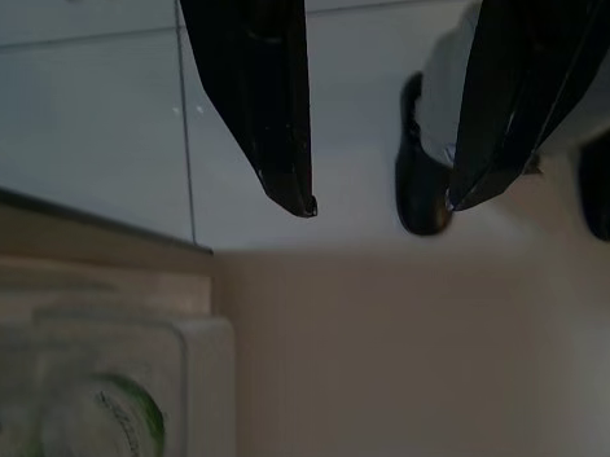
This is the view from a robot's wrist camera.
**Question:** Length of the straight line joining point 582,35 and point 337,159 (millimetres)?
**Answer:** Approx. 579 mm

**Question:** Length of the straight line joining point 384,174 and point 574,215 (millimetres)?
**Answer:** Approx. 237 mm

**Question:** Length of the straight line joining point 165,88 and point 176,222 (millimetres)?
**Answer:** Approx. 169 mm

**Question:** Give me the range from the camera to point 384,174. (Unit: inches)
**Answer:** Approx. 25.0 in

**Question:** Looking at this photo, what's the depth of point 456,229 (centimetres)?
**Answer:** Approx. 62.1 cm

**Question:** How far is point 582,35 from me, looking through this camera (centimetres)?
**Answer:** Approx. 6.6 cm

